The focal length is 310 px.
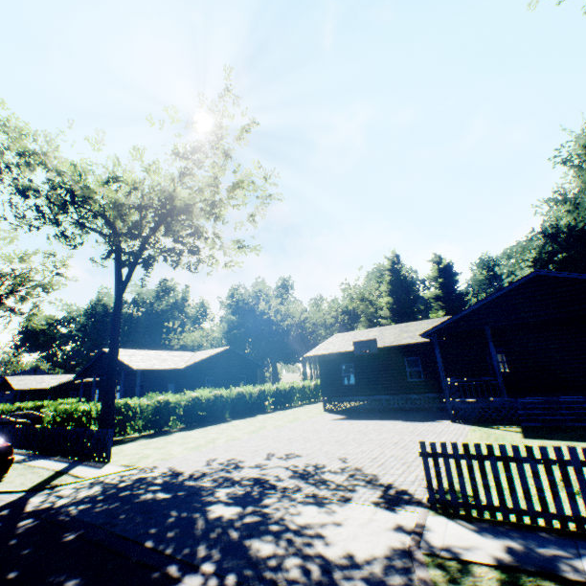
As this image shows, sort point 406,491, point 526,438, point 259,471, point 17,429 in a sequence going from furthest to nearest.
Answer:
point 17,429 → point 526,438 → point 259,471 → point 406,491

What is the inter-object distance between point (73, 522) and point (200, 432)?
12.7m

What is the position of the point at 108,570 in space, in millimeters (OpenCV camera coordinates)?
(-2908, 4377, 4885)

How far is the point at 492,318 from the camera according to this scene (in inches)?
607

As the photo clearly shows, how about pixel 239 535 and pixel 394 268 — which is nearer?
pixel 239 535

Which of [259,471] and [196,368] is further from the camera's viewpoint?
[196,368]

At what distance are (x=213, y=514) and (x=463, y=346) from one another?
18862mm

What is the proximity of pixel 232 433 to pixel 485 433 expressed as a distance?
1263 centimetres

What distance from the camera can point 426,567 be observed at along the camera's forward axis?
424 centimetres

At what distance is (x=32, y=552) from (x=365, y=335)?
2390 cm

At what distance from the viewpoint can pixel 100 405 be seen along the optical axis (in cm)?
1769

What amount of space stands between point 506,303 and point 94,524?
1768cm

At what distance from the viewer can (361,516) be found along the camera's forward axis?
6047 millimetres

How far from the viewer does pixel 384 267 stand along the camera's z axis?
5920 cm

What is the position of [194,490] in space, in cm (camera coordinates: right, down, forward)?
(-262, 529, 825)

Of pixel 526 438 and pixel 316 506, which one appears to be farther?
pixel 526 438

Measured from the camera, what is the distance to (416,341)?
68.3ft

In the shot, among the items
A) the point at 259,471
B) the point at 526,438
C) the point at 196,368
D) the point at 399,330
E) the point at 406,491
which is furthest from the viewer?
the point at 196,368

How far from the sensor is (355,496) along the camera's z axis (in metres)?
7.14

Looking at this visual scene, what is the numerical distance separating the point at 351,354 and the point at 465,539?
19679 mm

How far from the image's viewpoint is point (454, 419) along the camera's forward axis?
53.0ft

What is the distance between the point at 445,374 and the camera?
67.3 ft

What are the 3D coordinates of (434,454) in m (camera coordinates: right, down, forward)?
(2.79, 3.18, 6.11)
